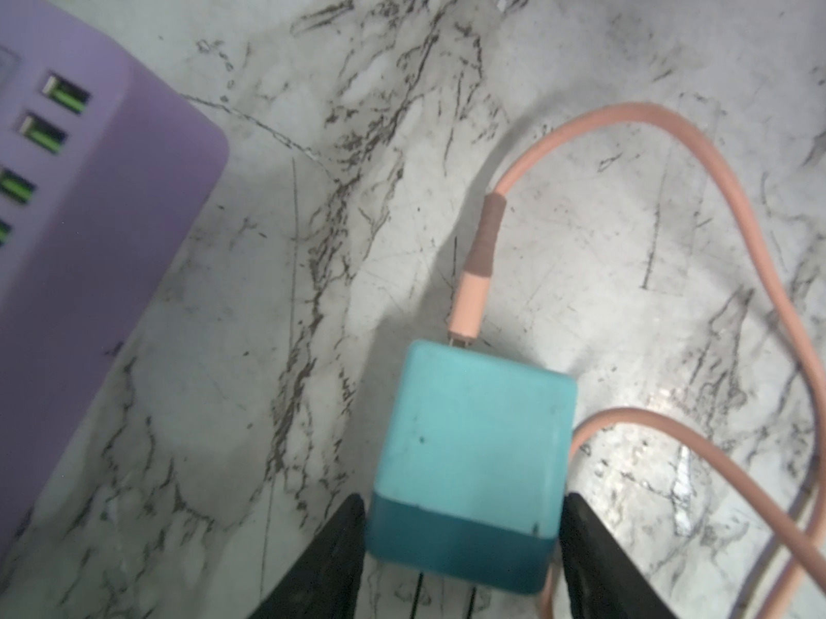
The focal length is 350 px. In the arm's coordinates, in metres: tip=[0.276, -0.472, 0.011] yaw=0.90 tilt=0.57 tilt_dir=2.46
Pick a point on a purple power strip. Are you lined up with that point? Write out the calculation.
Purple power strip: pixel (65, 119)
Where the gripper would land: (457, 511)
Offset right in the picture ≈ -0.081 m
Offset up in the picture ≈ 0.085 m
Picture right, in the arm's axes = (cos(yaw), sin(yaw)) = (cos(0.90), sin(0.90)) = (0.622, 0.783)
Picture up, in the arm's axes = (-sin(yaw), cos(yaw)) = (-0.783, 0.622)
Move = offset right × picture right + offset up × picture up = -0.081 × (0.622, 0.783) + 0.085 × (-0.783, 0.622) = (-0.117, -0.011) m
Goal = tip + move = (0.276, -0.472) + (-0.117, -0.011) = (0.159, -0.483) m
Distance to move = √((-0.117)² + (-0.011)²) = 0.118 m
Lined up (within 0.02 m)? 0.118 ≥ 0.02, so no
